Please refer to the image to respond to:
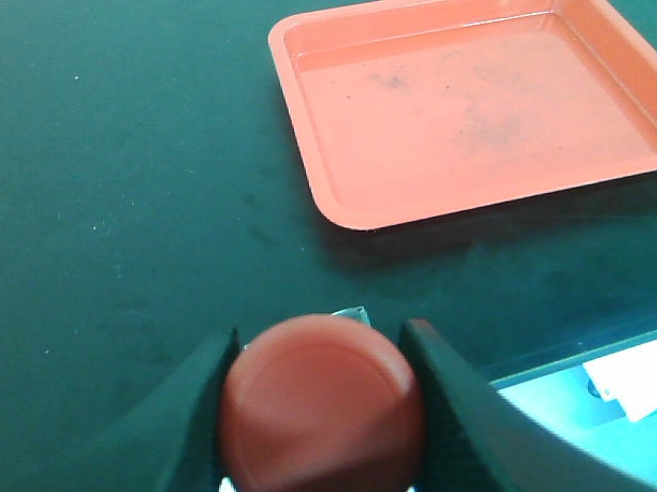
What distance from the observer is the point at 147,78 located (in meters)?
0.512

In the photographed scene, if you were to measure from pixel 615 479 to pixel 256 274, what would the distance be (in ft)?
1.102

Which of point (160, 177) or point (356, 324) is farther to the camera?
point (160, 177)

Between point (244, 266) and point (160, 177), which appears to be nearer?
point (244, 266)

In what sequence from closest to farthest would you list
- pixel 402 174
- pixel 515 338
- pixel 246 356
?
pixel 246 356
pixel 515 338
pixel 402 174

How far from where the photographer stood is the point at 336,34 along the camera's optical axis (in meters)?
0.519

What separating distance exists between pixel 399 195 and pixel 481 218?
65mm

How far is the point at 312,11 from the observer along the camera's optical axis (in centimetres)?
56.8

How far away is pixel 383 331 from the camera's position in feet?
1.197

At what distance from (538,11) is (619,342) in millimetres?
365

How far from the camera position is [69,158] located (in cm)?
45.5

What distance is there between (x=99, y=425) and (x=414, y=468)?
11.56 inches

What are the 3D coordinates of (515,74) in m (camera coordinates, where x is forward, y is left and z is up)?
(0.503, -0.178, 0.163)

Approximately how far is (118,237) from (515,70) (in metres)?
0.390

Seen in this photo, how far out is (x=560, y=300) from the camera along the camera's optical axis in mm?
377

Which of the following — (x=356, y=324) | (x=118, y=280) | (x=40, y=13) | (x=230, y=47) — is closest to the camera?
(x=356, y=324)

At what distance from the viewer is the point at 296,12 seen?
568mm

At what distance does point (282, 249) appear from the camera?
401 mm

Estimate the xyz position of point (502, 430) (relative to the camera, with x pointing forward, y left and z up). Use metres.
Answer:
(0.078, -0.025, -0.026)

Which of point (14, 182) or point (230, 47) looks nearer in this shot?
point (14, 182)

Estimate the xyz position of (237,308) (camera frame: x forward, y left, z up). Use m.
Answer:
(0.376, 0.064, -0.044)

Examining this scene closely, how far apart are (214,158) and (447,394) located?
15.60 inches

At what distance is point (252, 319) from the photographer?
371mm
